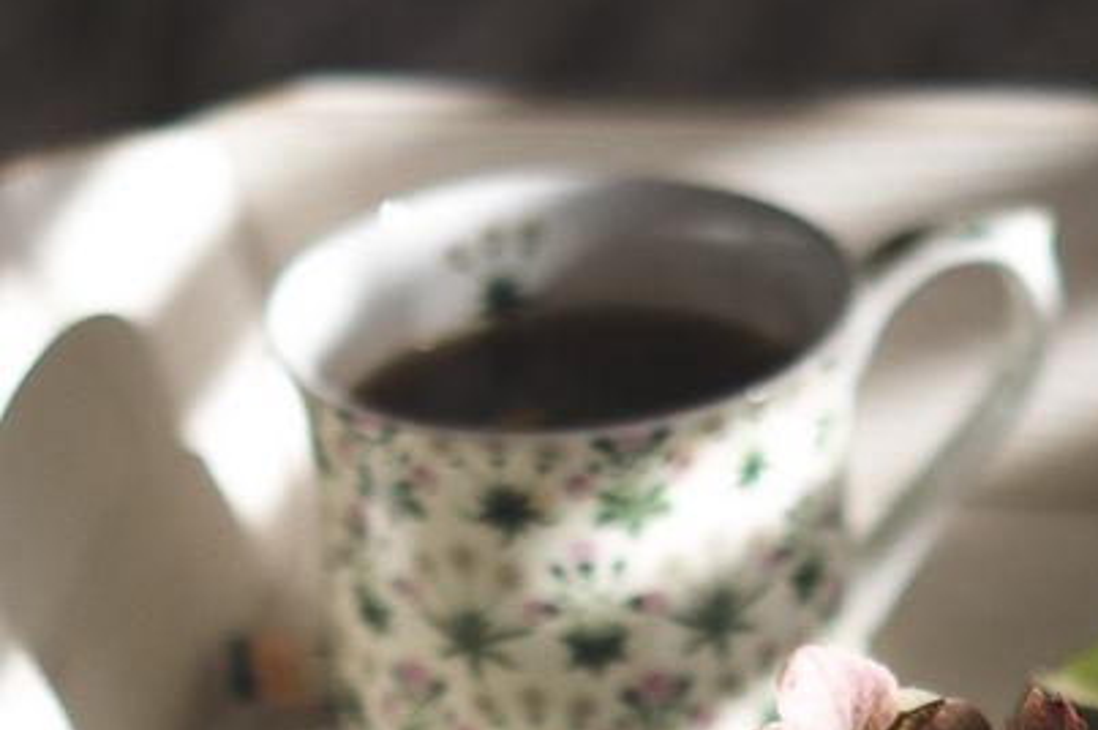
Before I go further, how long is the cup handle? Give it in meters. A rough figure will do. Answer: 0.07 metres end to end.
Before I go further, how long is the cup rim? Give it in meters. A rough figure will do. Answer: 0.09 metres end to end.
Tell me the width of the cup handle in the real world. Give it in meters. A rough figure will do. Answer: Just about 0.03 metres.
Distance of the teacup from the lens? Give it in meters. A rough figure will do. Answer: 0.57 metres from the camera.
